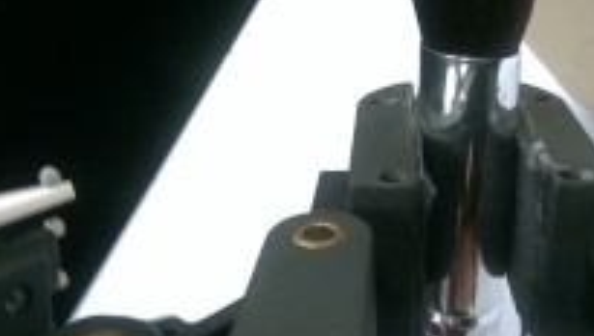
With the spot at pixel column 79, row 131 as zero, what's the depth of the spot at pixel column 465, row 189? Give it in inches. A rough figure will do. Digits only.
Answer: -41
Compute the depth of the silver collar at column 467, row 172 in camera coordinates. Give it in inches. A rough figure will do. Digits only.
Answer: 4
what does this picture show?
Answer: a close-up of a dark robot gripper with a shiny, dark-bristled brush between its jaws, in front of a bright white surface.
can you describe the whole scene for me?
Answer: a dark grey gripper fills the lower right, with a shiny metallic brush standing upright between its jaws and its dark bristles at the top edge. behind it is a bright white surface, with a black area on the left and a bit of beige in the top right corner. at the left edge there's part of another dark object with some whitish pieces on it.
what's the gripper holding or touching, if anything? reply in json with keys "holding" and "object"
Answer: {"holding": true, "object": "brush with a shiny silver handle and dark bristles"}
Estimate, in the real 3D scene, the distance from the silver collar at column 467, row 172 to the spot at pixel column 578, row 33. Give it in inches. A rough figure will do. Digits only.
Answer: 5
